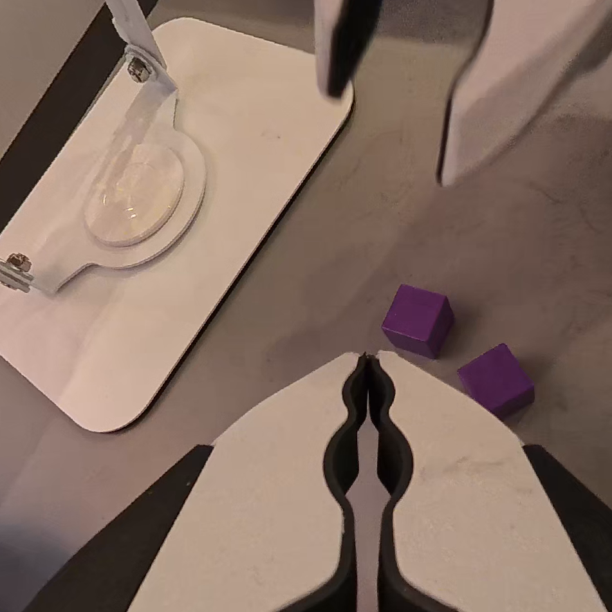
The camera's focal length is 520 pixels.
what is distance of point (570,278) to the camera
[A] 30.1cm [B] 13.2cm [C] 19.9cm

C

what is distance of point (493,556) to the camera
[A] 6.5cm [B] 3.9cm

A

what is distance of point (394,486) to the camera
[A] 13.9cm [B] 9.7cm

B

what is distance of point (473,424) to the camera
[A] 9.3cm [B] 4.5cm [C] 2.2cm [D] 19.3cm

A

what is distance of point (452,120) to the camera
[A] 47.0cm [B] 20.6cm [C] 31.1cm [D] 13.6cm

D

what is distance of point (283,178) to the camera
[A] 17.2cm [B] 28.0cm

B

